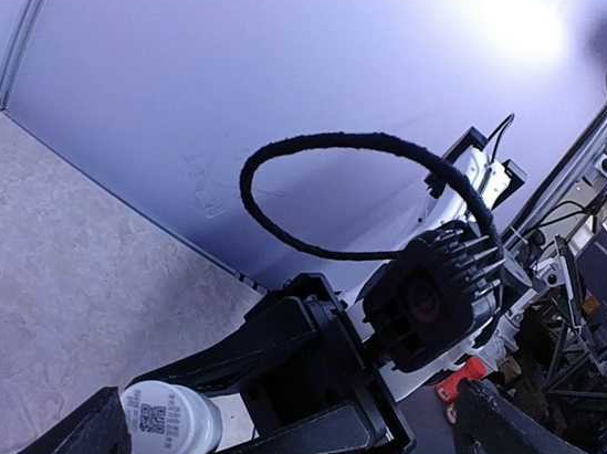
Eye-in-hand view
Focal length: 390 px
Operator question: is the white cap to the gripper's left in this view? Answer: Yep
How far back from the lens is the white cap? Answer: Maybe 3.8 inches.
